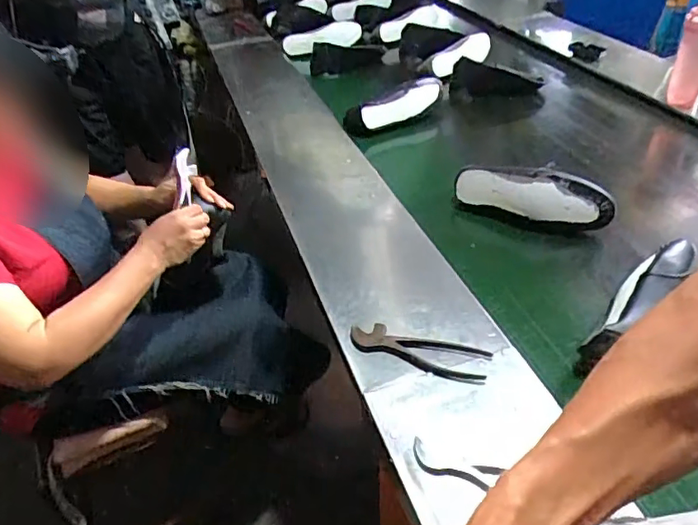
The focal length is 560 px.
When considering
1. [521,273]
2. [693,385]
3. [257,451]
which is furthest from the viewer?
[257,451]

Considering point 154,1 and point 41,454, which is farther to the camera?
point 154,1

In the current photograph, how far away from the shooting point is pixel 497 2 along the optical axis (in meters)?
2.506

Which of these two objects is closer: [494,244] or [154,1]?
[494,244]

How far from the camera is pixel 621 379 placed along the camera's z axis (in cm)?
34.1

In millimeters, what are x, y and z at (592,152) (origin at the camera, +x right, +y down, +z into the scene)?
(611, -276, 1394)

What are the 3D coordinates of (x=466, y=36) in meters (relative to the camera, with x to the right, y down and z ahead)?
(0.382, -0.733, 1.808)

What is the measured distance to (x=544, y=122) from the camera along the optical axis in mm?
1531

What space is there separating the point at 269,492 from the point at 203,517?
160 millimetres

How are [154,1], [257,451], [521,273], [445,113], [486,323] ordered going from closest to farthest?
[486,323] < [521,273] < [257,451] < [445,113] < [154,1]

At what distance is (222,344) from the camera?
107.2 centimetres

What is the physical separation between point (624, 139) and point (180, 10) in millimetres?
1799

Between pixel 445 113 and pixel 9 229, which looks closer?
pixel 9 229

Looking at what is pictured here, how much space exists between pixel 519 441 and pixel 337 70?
55.74 inches

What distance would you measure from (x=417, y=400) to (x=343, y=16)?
5.935 feet

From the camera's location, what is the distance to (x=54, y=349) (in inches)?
32.65

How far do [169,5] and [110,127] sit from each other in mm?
633

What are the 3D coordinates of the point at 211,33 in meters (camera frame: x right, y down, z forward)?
(-0.584, -0.974, 2.374)

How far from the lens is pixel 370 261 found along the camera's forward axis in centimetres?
97.7

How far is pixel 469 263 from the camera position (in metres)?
0.981

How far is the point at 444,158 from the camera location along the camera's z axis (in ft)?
5.109

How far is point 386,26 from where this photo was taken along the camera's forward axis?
6.058ft

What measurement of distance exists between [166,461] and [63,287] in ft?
1.782
